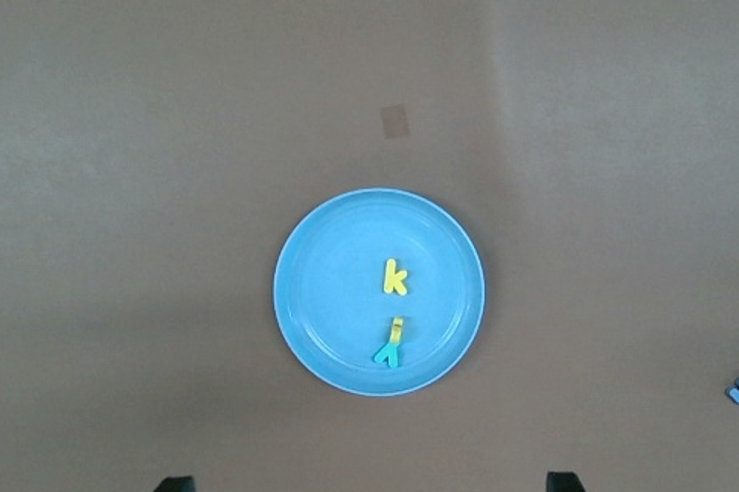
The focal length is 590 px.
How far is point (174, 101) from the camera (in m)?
0.558
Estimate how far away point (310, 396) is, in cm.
58.9
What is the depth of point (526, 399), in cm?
59.2
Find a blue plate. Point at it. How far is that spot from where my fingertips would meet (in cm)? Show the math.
Where the fingertips would meet: at (374, 485), depth ~ 16.4 cm
Blue plate: at (334, 308), depth ~ 57.5 cm
Ahead = object depth - fingertip depth = 57.5 - 16.4 = 41.1 cm
Right of the fingertips ~ -6.5 cm
Down from the fingertips ~ -1.8 cm
Straight-line distance = sqrt(ahead**2 + right**2 + down**2) = sqrt(41.1**2 + (-6.5)**2 + (-1.8)**2) = 41.6 cm
